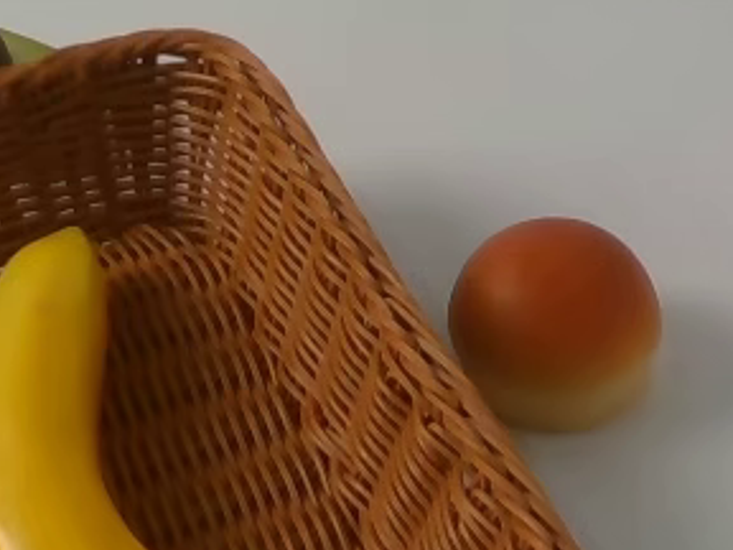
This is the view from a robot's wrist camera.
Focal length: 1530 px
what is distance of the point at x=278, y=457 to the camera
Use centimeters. Estimated at 47.9 centimeters.
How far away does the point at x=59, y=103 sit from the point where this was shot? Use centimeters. It's roughly 54.4 centimeters from the lens.
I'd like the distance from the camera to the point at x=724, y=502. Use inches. Depth: 18.6 inches.
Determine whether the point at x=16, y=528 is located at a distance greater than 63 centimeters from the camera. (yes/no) No
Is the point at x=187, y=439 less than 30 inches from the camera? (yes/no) Yes
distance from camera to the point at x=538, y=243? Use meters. That's 0.494 meters.
